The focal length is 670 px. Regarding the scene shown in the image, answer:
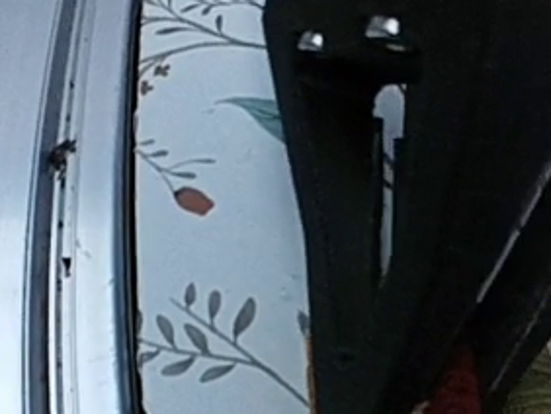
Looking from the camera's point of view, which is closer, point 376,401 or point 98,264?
point 376,401

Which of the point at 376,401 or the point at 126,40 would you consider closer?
the point at 376,401

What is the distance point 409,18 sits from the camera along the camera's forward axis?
0.076 m

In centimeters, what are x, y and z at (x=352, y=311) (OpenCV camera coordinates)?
(1.2, 1.6, 10.2)

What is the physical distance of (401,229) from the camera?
0.267 feet

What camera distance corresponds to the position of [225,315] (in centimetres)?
12.7

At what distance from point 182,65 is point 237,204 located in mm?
42

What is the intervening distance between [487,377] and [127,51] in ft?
0.383

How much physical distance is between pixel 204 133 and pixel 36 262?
47 mm

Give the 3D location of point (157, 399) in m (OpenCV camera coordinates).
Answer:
(-0.022, 0.034, 0.117)

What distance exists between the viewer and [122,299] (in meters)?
0.127

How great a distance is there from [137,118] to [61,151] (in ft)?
0.062

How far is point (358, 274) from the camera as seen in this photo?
0.105 metres

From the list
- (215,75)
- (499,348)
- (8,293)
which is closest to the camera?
(499,348)

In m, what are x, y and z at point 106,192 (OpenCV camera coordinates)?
(-0.036, -0.004, 0.139)

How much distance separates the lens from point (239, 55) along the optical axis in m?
0.166

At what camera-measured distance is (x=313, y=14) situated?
0.101 meters

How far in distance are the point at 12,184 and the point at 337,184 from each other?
0.241 ft

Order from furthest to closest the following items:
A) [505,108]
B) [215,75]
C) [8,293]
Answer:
[215,75]
[8,293]
[505,108]

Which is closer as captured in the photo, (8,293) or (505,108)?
(505,108)

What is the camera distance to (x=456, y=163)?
0.071m

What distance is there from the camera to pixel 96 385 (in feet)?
0.384

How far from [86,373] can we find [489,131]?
0.085 m
